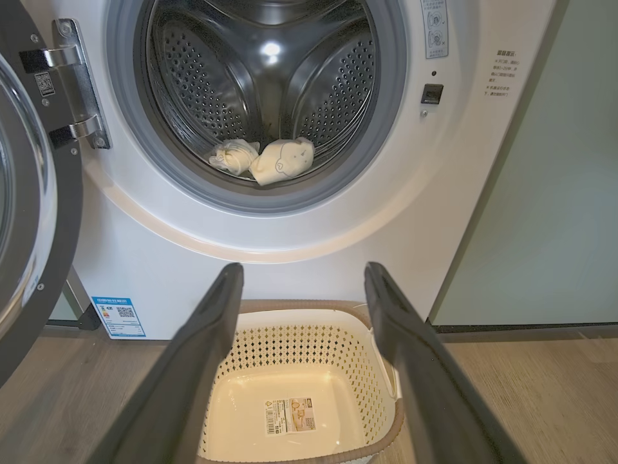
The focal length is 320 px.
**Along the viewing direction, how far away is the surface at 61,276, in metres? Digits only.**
0.354

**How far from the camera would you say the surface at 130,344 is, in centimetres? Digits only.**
64.6

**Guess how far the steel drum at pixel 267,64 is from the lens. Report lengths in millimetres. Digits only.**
620

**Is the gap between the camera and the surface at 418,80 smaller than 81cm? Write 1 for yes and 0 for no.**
1

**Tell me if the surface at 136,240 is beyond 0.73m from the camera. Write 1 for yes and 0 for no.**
0

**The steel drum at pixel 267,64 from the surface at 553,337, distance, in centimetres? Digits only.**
85.2

